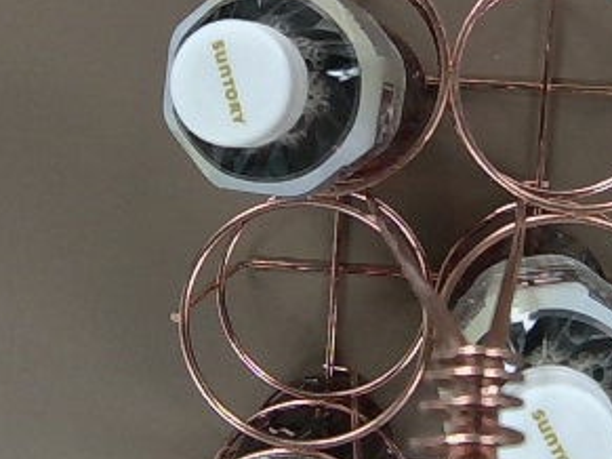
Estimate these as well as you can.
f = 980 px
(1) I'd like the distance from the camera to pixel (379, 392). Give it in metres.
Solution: approx. 0.434 m
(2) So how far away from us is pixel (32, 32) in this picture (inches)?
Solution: approx. 17.1 in
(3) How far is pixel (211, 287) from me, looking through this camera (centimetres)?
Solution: approx. 43.7 cm
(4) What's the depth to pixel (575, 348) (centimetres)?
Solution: approx. 27.3 cm
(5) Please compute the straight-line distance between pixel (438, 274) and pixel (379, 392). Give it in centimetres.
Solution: approx. 5.8 cm
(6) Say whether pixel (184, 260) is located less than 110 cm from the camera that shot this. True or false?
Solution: true
